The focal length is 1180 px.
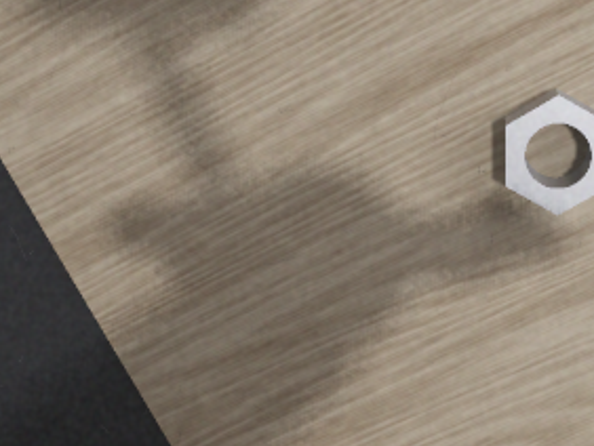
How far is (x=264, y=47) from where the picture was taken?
17.75 inches

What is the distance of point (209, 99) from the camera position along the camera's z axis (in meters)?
0.459

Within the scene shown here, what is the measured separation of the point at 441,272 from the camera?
18.12 inches

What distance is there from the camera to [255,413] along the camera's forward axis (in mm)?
488

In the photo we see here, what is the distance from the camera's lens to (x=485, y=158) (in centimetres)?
44.7

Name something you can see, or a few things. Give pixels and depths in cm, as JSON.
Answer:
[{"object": "nut", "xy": [567, 186], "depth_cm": 42.5}]
